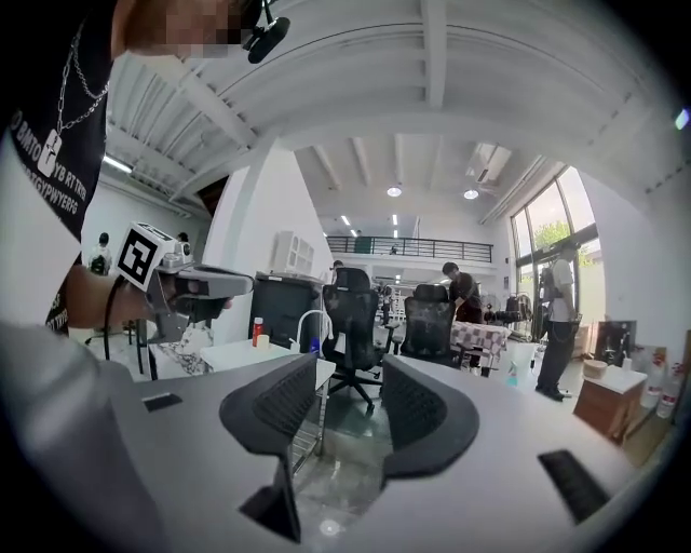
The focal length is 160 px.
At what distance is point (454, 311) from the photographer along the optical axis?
142.3 centimetres

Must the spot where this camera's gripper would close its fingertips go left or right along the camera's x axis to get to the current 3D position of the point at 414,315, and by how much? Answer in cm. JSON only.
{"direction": "right", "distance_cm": 69.1}

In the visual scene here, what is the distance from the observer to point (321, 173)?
665.8 cm

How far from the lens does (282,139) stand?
1.294m

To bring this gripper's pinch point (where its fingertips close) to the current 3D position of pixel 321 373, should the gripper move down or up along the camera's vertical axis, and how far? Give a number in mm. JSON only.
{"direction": "down", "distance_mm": 524}

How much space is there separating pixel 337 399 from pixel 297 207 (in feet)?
10.894

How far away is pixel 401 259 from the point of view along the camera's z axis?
6478 millimetres

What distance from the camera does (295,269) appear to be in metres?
2.937

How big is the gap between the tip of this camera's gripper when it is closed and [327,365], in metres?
1.007

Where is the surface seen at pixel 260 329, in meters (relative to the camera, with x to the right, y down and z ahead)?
(-0.637, 0.401, 1.094)

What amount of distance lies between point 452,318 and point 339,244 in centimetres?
636.4

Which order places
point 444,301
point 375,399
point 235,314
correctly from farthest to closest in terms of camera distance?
point 444,301 > point 375,399 > point 235,314

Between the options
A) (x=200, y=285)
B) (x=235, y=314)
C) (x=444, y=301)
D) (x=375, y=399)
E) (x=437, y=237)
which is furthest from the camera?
(x=437, y=237)

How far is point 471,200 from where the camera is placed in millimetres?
5730

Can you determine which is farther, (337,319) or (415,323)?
(415,323)

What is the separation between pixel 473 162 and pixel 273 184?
5779mm

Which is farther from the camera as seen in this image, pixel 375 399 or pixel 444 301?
pixel 444 301

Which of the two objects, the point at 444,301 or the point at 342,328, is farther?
the point at 444,301

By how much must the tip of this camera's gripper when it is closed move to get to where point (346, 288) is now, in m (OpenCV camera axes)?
(0.001, 0.045, 1.113)

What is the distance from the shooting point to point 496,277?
16.411 ft

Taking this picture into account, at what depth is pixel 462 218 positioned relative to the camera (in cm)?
598.5

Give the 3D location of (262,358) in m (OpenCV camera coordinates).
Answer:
(-0.530, 0.519, 0.901)

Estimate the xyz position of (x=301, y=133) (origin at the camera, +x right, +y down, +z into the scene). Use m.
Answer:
(-0.428, -1.354, 1.229)

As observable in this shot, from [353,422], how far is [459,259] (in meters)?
6.708

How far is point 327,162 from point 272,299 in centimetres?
651.2

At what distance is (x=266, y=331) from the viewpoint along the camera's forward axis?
4.213 feet

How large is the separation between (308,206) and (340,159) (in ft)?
12.654
